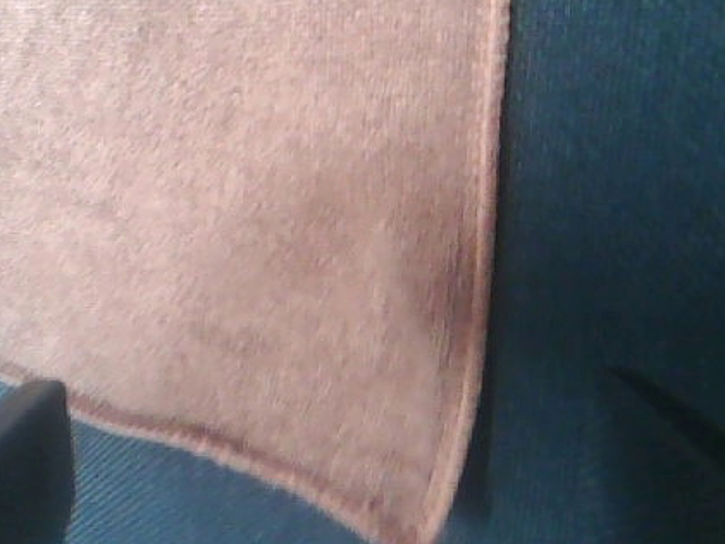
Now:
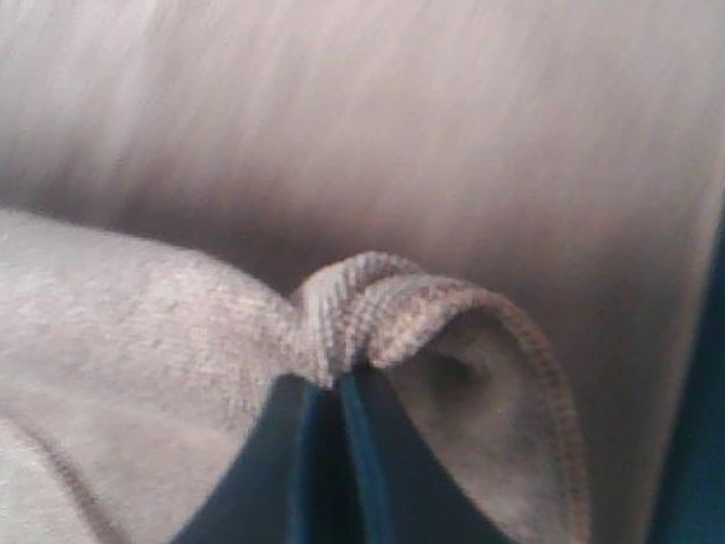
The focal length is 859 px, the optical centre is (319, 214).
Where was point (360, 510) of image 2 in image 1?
on the gripper
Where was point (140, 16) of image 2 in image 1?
out of view
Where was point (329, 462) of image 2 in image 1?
on the gripper
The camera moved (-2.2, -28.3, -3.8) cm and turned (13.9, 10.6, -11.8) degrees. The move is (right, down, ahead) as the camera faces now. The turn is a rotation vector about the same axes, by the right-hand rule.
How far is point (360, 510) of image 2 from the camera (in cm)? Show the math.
Match in image 1: it moves with the camera, so can't triangulate
Estimated depth ≈ 8.5 cm
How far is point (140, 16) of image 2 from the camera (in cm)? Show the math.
Match in image 1: out of view, so can't triangulate
Estimated depth ≈ 29.0 cm
